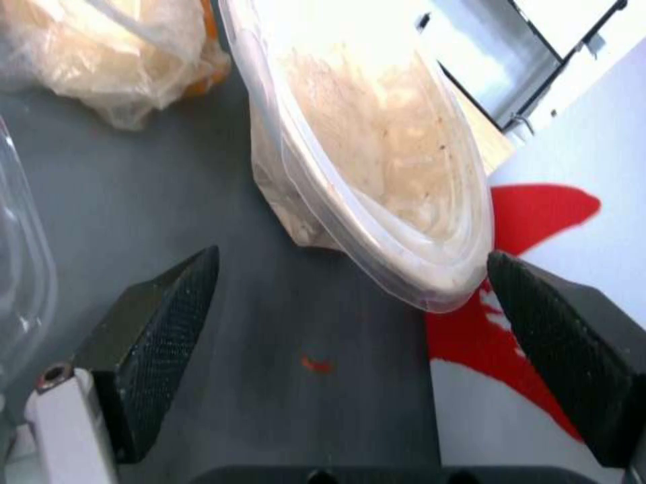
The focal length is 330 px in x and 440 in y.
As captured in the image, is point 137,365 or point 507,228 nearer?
point 137,365

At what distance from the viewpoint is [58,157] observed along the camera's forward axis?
0.119m

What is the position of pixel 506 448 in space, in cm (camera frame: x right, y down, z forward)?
(6.7, 5.7, 11.8)

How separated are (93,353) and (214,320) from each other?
0.056 metres

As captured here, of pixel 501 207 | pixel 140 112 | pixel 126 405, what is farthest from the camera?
pixel 501 207

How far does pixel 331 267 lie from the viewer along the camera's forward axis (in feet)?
0.588

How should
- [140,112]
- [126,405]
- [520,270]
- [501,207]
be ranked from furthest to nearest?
[501,207]
[140,112]
[520,270]
[126,405]

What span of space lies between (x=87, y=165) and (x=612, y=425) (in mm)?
170

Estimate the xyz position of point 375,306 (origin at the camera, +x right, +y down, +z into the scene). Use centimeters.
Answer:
(2.9, 2.7, 18.5)

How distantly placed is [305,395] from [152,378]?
0.070m

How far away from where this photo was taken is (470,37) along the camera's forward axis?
2179 millimetres

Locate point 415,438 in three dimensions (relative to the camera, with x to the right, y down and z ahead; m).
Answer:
(0.045, 0.073, 0.160)

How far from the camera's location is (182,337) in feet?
0.314

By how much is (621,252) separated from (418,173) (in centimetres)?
10.1

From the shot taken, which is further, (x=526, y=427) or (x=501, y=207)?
(x=501, y=207)

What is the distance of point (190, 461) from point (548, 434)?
0.385ft

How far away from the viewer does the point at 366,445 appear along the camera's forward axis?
0.142m

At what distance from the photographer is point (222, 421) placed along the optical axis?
11.4 centimetres

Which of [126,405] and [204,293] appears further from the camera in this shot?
[204,293]

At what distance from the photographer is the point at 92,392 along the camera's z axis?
0.068 metres

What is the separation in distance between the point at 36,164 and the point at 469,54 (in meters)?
2.589

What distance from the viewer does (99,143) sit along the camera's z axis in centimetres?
13.1

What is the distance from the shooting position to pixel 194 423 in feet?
0.358
